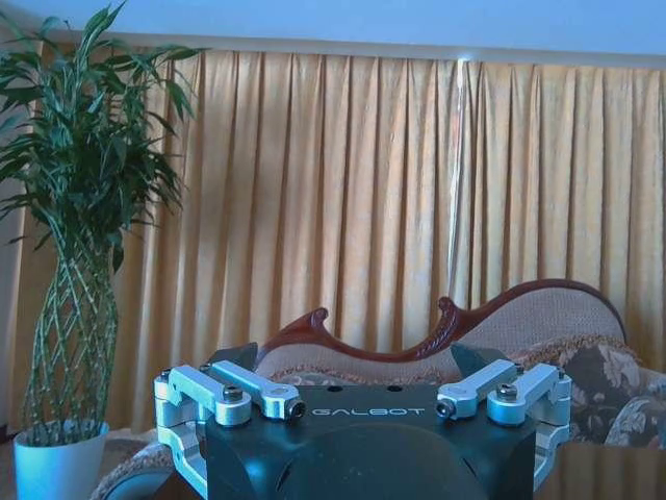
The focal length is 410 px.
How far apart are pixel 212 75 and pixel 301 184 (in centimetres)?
85.4

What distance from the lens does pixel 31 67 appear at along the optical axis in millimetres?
1620

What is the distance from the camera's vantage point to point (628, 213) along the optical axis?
2.396 metres

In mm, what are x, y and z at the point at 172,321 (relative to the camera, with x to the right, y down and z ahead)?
(-941, 382, 2369)

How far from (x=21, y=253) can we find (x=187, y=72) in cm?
144.0

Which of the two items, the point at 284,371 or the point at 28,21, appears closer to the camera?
the point at 284,371

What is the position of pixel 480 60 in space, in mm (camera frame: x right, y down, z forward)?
(870, -1163, 2435)

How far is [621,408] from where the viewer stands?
145.3 centimetres

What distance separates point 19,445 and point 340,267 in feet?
5.323

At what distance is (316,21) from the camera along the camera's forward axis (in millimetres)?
2034

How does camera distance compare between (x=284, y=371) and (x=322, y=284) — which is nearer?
(x=284, y=371)

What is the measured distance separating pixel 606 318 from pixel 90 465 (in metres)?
2.263

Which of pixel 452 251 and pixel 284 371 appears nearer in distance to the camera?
pixel 284 371

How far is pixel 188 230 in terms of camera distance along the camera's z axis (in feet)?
7.873

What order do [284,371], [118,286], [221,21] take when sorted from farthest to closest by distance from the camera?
[118,286] → [221,21] → [284,371]

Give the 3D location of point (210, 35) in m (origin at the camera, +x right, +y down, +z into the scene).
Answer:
(-0.679, -1.203, 2.231)

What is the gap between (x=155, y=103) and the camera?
2430mm

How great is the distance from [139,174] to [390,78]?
1.532 m

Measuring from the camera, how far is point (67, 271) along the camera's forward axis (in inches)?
65.38

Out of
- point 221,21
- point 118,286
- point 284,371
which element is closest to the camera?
point 284,371

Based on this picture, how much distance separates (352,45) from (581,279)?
1.883 metres

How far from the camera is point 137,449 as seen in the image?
2161mm

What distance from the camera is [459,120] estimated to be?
2.407 m
